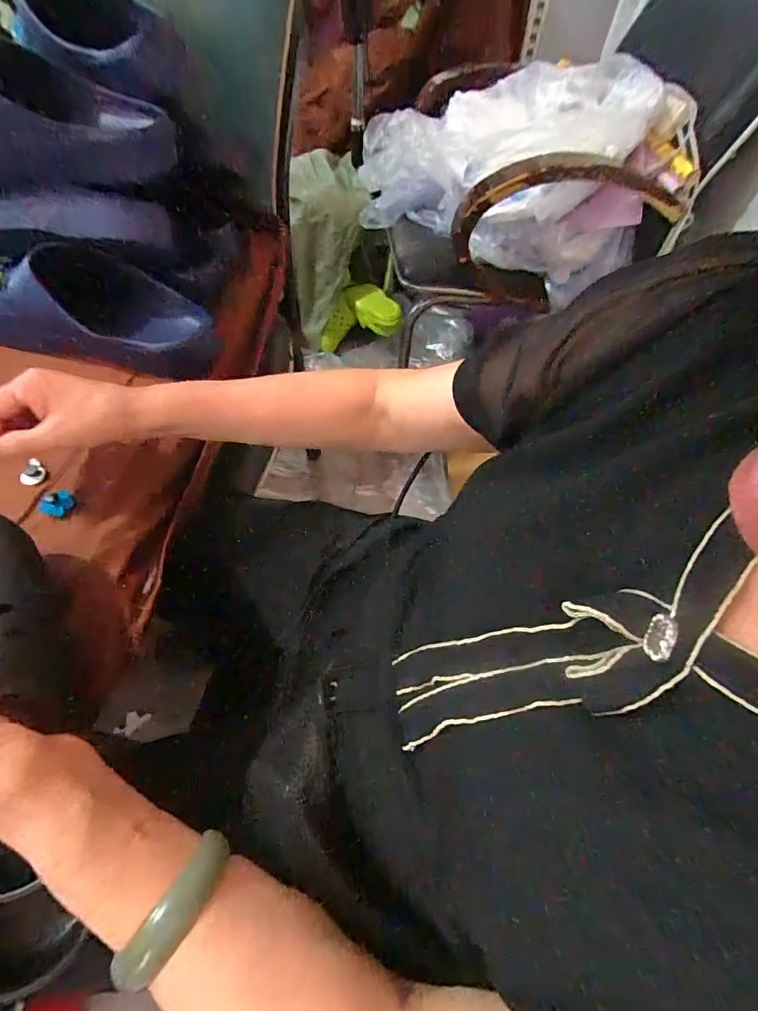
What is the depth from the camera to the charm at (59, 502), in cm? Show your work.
Edges: (37, 504), (76, 504)
Actual size across the view ≈ 3.4 cm
Apparent size = 76 − 37 = 39 px
Focal length ≈ 440 px
Depth = focal length × actual size ÷ apparent size = 440 × 3.4 ÷ 39 = 38.4 cm
